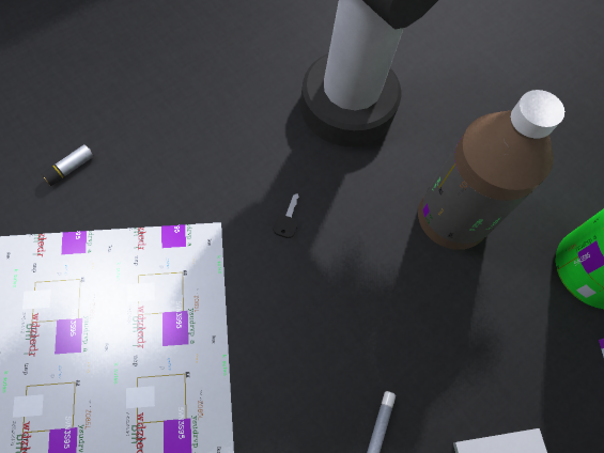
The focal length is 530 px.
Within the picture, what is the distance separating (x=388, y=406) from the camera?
0.429 metres

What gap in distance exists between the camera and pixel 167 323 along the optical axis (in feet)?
1.475

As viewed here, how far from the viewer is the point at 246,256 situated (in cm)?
48.3

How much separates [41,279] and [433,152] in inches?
15.65

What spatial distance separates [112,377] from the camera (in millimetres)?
426

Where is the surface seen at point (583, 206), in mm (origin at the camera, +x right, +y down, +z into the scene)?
(273, -18, 536)

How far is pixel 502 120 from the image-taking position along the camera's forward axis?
39.2cm

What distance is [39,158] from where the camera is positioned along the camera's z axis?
1.663 ft

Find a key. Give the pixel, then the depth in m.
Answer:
(287, 221), 0.498 m

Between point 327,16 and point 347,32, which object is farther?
point 327,16

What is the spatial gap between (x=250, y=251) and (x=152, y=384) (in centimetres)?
14.6

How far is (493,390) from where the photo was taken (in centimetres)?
45.2

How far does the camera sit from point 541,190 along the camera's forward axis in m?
0.540

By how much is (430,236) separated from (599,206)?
6.86 inches

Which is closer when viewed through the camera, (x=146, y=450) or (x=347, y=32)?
(x=146, y=450)

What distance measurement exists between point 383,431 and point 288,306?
5.13 inches

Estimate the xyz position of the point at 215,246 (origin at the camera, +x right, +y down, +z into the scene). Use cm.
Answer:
(-8.1, 1.9, 48.4)

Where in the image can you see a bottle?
(491,171)
